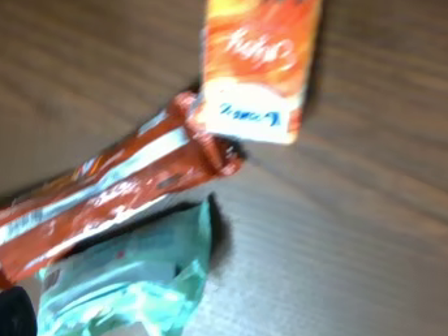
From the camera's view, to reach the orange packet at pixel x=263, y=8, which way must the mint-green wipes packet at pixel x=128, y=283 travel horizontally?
right

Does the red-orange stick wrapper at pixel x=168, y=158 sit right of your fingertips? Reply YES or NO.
NO

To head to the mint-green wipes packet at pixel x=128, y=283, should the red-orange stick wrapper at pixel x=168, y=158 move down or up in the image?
down

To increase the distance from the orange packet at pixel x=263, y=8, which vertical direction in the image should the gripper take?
down

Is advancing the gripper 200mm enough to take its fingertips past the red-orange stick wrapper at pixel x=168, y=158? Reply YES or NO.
YES

